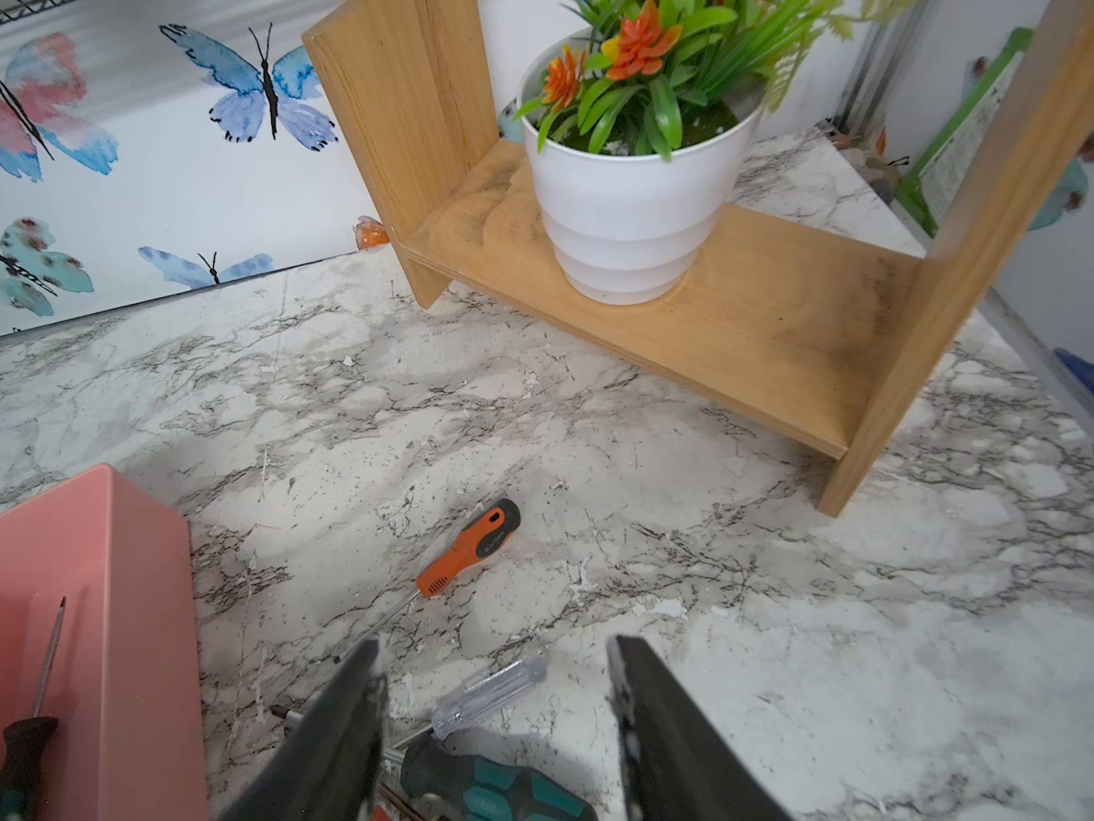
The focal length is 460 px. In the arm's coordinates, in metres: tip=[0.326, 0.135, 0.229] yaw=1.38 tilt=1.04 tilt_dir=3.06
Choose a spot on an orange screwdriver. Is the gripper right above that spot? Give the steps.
Orange screwdriver: pixel (468, 547)
Going straight down, the gripper lands at: (555, 704)
Gap right in the picture ~ -0.050 m
Gap up in the picture ~ 0.084 m
Picture right, in the arm's axes = (cos(yaw), sin(yaw)) = (cos(1.38), sin(1.38)) = (0.190, 0.982)
Picture up, in the arm's axes = (-sin(yaw), cos(yaw)) = (-0.982, 0.190)
Move = gap right * picture right + gap up * picture up = -0.050 * (0.190, 0.982) + 0.084 * (-0.982, 0.190) = (-0.092, -0.033) m
New position = tip + move = (0.326, 0.135) + (-0.092, -0.033) = (0.234, 0.102) m
Length of the move = sqrt((-0.092)**2 + (-0.033)**2) = 0.098 m
Lined up (within 0.02 m)? 0.098 >= 0.02, so no
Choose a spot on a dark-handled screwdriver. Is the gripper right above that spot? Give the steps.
Dark-handled screwdriver: pixel (20, 752)
Going straight down, the gripper lands at: (555, 704)
Gap right in the picture ~ -0.343 m
Gap up in the picture ~ -0.029 m
Picture right, in the arm's axes = (cos(yaw), sin(yaw)) = (cos(1.38), sin(1.38)) = (0.190, 0.982)
Picture up, in the arm's axes = (-sin(yaw), cos(yaw)) = (-0.982, 0.190)
Move = gap right * picture right + gap up * picture up = -0.343 * (0.190, 0.982) + (-0.029) * (-0.982, 0.190) = (-0.037, -0.342) m
New position = tip + move = (0.326, 0.135) + (-0.037, -0.342) = (0.289, -0.207) m
Length of the move = sqrt((-0.037)**2 + (-0.342)**2) = 0.344 m
Lined up (within 0.02 m)? 0.344 >= 0.02, so no
